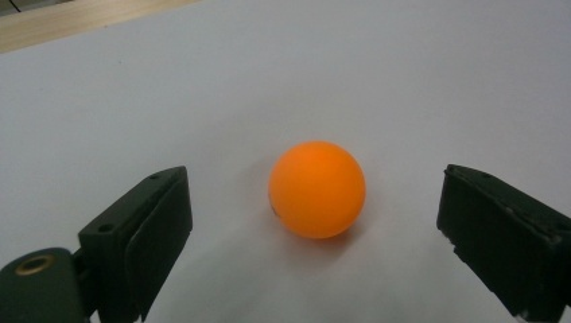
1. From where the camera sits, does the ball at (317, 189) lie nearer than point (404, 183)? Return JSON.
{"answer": true}
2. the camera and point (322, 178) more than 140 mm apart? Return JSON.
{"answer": false}
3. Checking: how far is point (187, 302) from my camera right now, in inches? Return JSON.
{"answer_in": 4.5}
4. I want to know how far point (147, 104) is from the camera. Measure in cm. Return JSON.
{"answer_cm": 17.4}
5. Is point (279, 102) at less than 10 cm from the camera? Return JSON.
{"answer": false}
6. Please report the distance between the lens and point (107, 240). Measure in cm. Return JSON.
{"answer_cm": 5.8}
